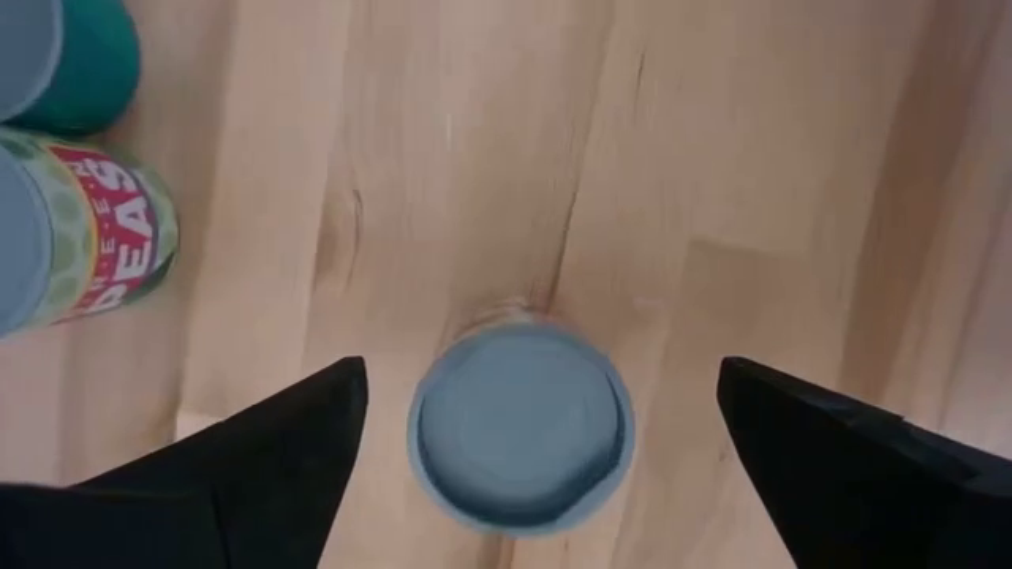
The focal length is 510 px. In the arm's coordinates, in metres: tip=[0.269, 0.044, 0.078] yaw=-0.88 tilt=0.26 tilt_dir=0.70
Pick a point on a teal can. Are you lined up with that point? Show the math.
Teal can: at (68, 38)
Spot straight below the gripper: (540, 343)
Gap right in the image ≈ -0.145 m
Gap up in the image ≈ 0.089 m
Image right, in the arm's axes = (cos(yaw), sin(yaw)) = (cos(-0.88), sin(-0.88)) = (0.637, -0.771)
Image up, in the arm's axes = (-sin(yaw), cos(yaw)) = (0.771, 0.637)
Move = gap right × image right + gap up × image up = -0.145 × (0.637, -0.771) + 0.089 × (0.771, 0.637) = (-0.024, 0.168) m
Goal = tip + move = (0.269, 0.044) + (-0.024, 0.168) = (0.245, 0.212) m
Distance to move = √((-0.024)² + 0.168²) = 0.170 m
Lined up (within 0.02 m)? 0.170 ≥ 0.02, so no
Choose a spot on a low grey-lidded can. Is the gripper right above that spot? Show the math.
Low grey-lidded can: at (522, 429)
Spot straight below the gripper: (540, 343)
Gap right in the image ≈ -0.005 m
Gap up in the image ≈ -0.025 m
Image right, in the arm's axes = (cos(yaw), sin(yaw)) = (cos(-0.88), sin(-0.88)) = (0.637, -0.771)
Image up, in the arm's axes = (-sin(yaw), cos(yaw)) = (0.771, 0.637)
Move = gap right × image right + gap up × image up = -0.005 × (0.637, -0.771) + (-0.025) × (0.771, 0.637) = (-0.022, -0.012) m
Goal = tip + move = (0.269, 0.044) + (-0.022, -0.012) = (0.247, 0.032) m
Distance to move = √((-0.022)² + (-0.012)²) = 0.025 m
Lined up (within 0.02 m)? 0.025 ≥ 0.02, so no
